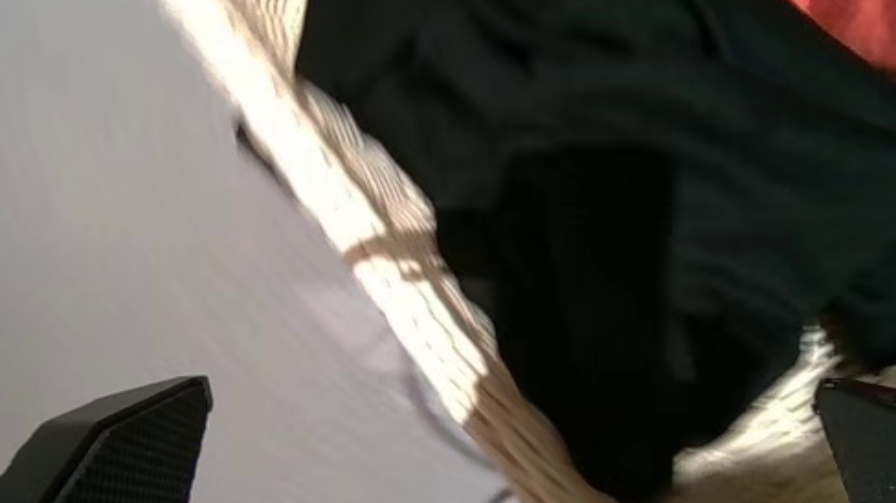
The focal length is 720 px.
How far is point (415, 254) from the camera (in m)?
0.226
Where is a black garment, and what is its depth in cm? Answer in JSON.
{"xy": [671, 173], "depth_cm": 19.9}
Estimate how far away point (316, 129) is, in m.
0.228
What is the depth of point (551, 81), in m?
0.209
